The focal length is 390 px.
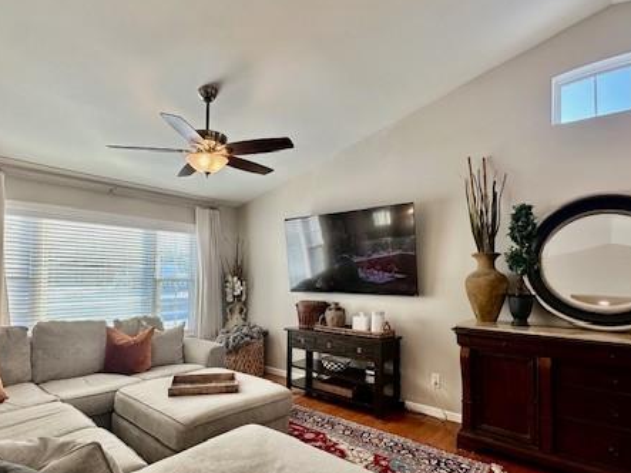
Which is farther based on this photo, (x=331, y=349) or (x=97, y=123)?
(x=331, y=349)

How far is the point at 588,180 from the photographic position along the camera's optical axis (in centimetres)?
298

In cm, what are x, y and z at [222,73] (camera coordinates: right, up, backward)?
(-65, 110, -272)

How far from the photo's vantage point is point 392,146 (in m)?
3.93

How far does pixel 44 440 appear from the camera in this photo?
1.11m

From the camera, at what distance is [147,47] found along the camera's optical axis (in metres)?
2.36

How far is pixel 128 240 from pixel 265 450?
3382 millimetres

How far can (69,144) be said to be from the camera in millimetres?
3193

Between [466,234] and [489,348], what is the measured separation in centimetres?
103

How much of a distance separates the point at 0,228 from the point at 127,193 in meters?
1.28

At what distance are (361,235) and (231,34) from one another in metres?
2.12

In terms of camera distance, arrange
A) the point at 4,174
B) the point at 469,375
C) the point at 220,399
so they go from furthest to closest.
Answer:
1. the point at 4,174
2. the point at 469,375
3. the point at 220,399

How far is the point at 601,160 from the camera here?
2948 millimetres

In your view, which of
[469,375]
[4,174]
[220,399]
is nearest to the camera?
[220,399]

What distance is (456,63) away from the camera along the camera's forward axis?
324 cm

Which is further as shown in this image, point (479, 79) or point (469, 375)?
point (479, 79)

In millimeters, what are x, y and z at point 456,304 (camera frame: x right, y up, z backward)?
(1204, -601, -3422)

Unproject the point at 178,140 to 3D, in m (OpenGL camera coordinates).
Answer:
(-1.20, 0.82, -3.38)

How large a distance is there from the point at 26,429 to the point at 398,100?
3.53m

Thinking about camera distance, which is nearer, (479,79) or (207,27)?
(207,27)

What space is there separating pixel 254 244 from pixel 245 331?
1206 mm

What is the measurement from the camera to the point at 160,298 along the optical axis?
4.49 metres

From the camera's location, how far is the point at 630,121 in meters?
2.89
